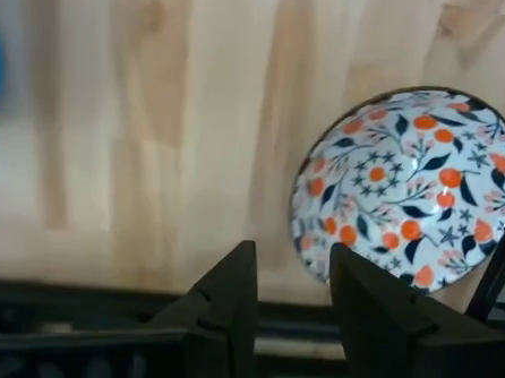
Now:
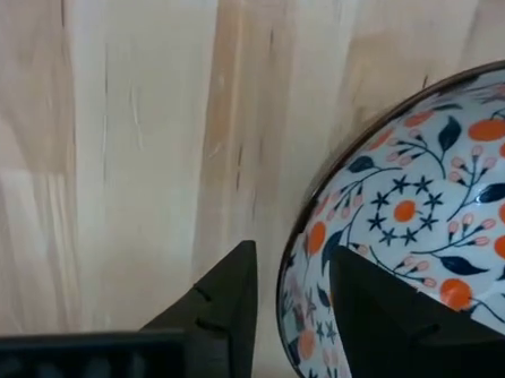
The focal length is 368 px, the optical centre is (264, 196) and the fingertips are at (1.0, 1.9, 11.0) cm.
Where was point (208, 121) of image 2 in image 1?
[261, 114]
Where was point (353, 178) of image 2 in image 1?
[341, 150]
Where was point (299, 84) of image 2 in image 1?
[317, 92]
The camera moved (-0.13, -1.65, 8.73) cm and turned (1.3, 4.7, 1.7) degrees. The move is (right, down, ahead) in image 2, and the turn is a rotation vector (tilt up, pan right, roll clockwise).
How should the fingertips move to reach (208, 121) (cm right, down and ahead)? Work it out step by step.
Match in image 1: (261, 114)
Lens distortion: small
Without the rotation = (261, 114) rotated by (-1.3, -4.7, -1.7) degrees = (229, 123)
Shift in x = 229 − 208 = 21 px
Pixels from centre = 229 − 264 = -35 px
Depth = (focal length × move right − pixels from centre × move ahead) / shift = (368 × (-0.13) − (-35) × 8.73) / 21 = (-47.84 − (-305.55)) / 21 = 257.71 / 21 = 12.3 cm
Right of the camera = (x − centre x) × depth / focal length = (208 − 264) × 12.3 / 368 = -1.9 cm
Down from the camera = (y − centre y) × depth / focal length = (121 − 196) × 12.3 / 368 = -2.5 cm
From the fingertips = (right, down, depth) − fingertips = (-1.9, -2.5, 12.3) − (1.0, 1.9, 11.0) = (-2.9, -4.4, 1.3) cm
Between the fingers? no
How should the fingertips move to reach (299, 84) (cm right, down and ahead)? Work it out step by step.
Match in image 1: (317, 92)
Lens distortion: small, but there's too little parallax to triangulate reliably
Estimated depth ≈ 13.0 cm
Right of the camera = (x − centre x) × depth / focal length = (299 − 264) × 13.0 / 368 = 1.2 cm
Down from the camera = (y − centre y) × depth / focal length = (84 − 196) × 13.0 / 368 = -4.0 cm
From the fingertips = (right, down, depth) − fingertips = (1.2, -4.0, 13.0) − (1.0, 1.9, 11.0) = (0.2, -5.9, 2.0) cm
Between the fingers? no
